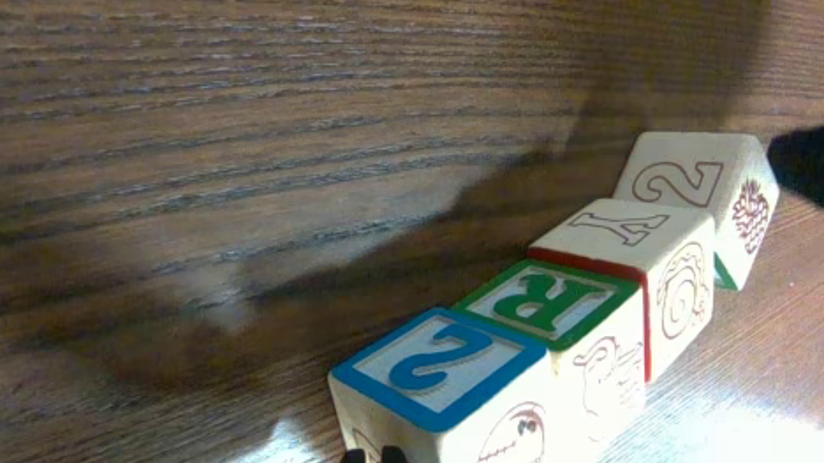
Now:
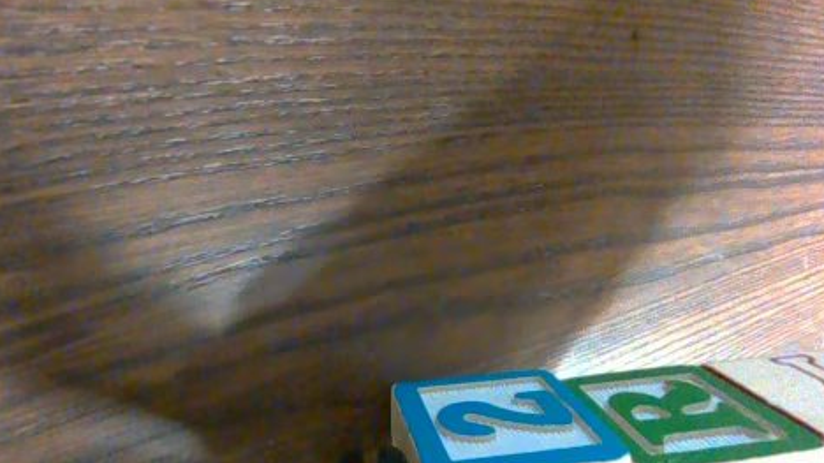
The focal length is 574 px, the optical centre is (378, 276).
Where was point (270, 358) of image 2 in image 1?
[3, 358]
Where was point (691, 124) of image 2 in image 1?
[550, 86]
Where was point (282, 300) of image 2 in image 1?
[13, 289]
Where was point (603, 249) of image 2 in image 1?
[450, 222]
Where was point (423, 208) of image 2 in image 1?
[205, 178]
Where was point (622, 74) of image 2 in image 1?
[460, 29]
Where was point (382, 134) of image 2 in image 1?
[138, 91]
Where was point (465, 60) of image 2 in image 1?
[248, 5]
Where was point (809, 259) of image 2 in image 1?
hidden
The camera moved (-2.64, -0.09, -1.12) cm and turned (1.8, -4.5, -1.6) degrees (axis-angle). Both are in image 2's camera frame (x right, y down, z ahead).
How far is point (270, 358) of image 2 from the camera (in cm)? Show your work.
Match in image 1: (3, 358)
Lens distortion: small
Corrected for the turn = (3, 358) rotated by (-1.8, 4.5, 1.6) degrees = (61, 363)
Shift in x = 61 − 270 = -209 px
Pixels from centre = 61 − 378 = -317 px
Depth = (focal length × move right − pixels from centre × move ahead) / shift = (574 × (-2.64) − (-317) × (-1.12)) / (-209) = (-1515.36 − 355.04) / (-209) = -1870.4 / (-209) = 8.9 cm
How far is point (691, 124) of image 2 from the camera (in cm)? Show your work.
Match in image 1: (550, 86)
Lens distortion: small
Corrected for the turn = (550, 86) rotated by (-1.8, 4.5, 1.6) degrees = (604, 106)
Shift in x = 604 − 691 = -87 px
Pixels from centre = 604 − 378 = 226 px
Depth = (focal length × move right − pixels from centre × move ahead) / shift = (574 × (-2.64) − 226 × (-1.12)) / (-87) = (-1515.36 − (-253.12)) / (-87) = -1262.24 / (-87) = 14.5 cm
